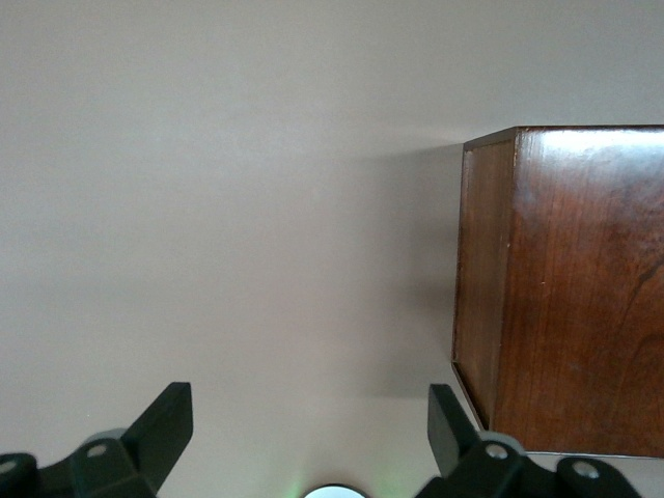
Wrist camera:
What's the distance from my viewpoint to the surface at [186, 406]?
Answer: 14.5 centimeters
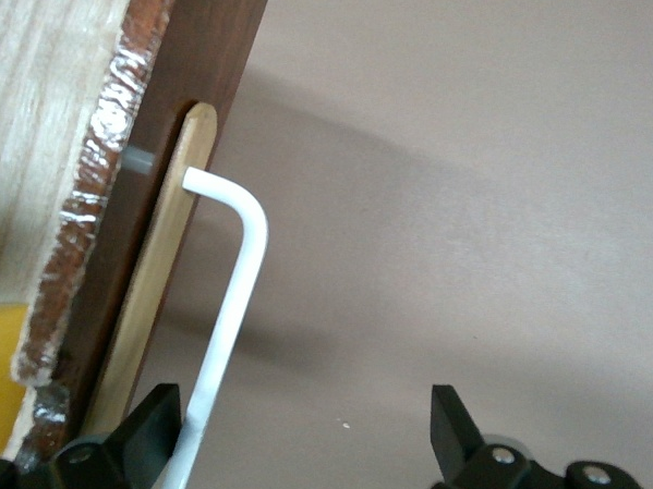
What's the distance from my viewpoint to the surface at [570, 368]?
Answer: 28.4 centimeters
